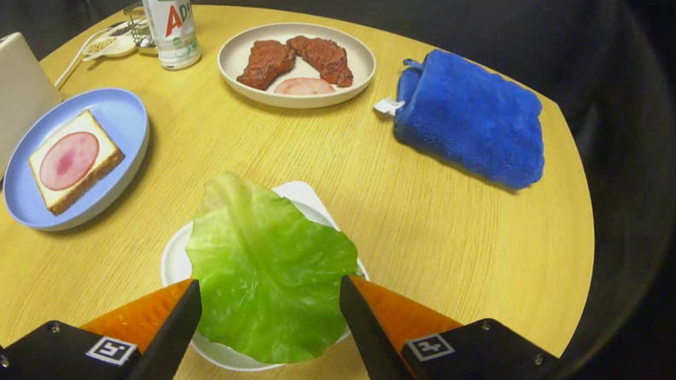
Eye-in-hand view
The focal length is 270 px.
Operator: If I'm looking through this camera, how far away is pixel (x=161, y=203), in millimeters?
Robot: 197mm
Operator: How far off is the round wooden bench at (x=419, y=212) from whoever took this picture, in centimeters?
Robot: 24cm
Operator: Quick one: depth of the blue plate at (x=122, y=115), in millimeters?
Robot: 225mm
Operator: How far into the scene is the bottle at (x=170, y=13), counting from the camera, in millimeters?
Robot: 217mm
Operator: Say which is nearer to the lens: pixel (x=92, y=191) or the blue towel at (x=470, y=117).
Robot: pixel (x=92, y=191)
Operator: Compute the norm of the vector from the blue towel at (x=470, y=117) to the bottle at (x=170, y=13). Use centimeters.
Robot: 37cm
